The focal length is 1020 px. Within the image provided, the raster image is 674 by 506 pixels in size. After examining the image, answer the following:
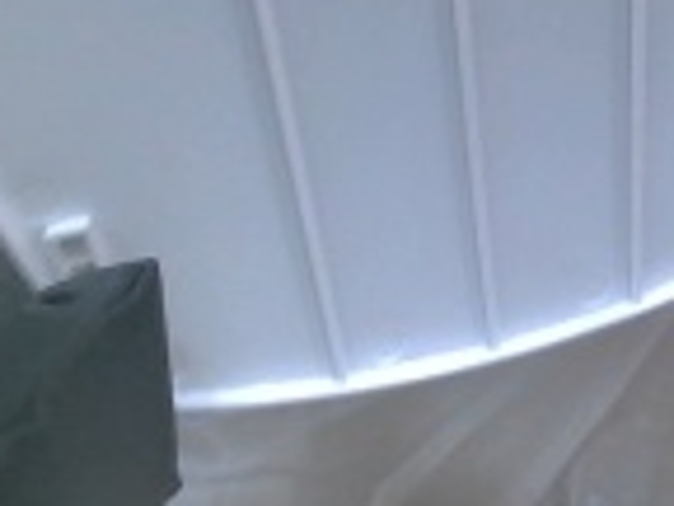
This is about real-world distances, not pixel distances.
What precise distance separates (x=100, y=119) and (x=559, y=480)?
0.19 metres

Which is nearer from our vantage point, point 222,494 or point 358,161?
point 358,161

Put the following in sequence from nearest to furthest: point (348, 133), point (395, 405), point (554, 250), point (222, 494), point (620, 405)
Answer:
1. point (348, 133)
2. point (554, 250)
3. point (222, 494)
4. point (395, 405)
5. point (620, 405)

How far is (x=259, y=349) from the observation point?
0.673 ft

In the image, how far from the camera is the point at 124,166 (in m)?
0.18

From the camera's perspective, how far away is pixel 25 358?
75 mm

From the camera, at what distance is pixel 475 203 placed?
0.20 meters

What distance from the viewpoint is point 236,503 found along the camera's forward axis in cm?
24.1

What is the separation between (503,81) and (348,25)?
3.1 centimetres

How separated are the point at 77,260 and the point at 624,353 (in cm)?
14.5

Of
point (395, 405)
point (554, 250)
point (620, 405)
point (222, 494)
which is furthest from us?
point (620, 405)

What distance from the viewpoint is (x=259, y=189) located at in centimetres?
18.5

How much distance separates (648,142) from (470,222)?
0.126ft

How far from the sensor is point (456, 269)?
0.668ft

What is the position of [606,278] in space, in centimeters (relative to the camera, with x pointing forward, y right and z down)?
(21.1, 5.7, 0.5)

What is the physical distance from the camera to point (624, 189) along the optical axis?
0.656ft

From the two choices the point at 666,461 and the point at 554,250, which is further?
the point at 666,461

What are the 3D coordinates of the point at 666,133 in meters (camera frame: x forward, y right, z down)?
(0.194, 0.065, -0.024)

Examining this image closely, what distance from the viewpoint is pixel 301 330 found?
8.07 inches

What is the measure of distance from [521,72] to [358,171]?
0.114 feet

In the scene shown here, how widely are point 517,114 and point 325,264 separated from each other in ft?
0.15

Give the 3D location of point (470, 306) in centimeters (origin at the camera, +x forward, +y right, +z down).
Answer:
(20.9, 2.8, 1.1)
